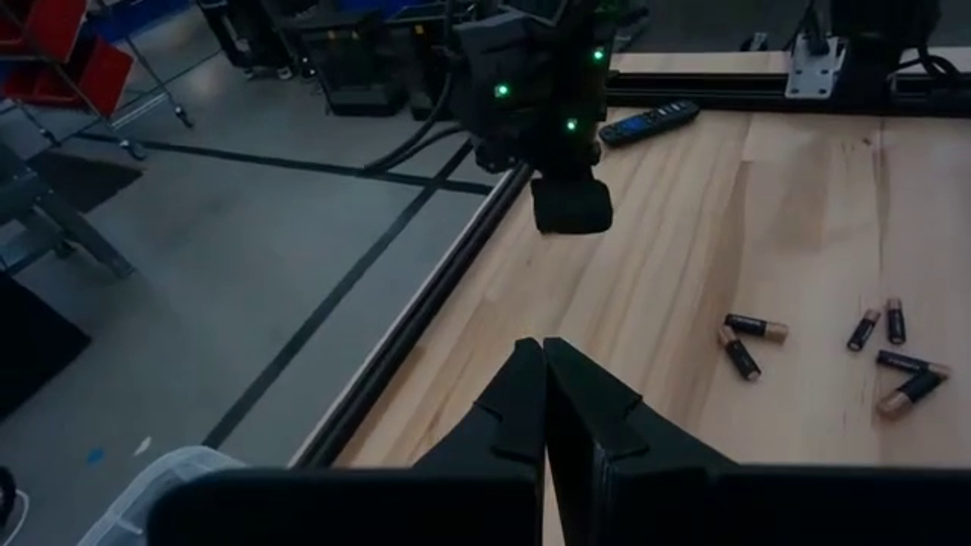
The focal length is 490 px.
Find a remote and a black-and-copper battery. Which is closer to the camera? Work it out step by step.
Remote: at (665, 119), depth ≈ 66.3 cm
Black-and-copper battery: at (744, 361), depth ≈ 40.2 cm
Depths: 40.2 < 66.3
Closer to the camera: black-and-copper battery
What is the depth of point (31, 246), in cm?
248.4
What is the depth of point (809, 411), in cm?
36.9
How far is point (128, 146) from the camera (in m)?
3.179
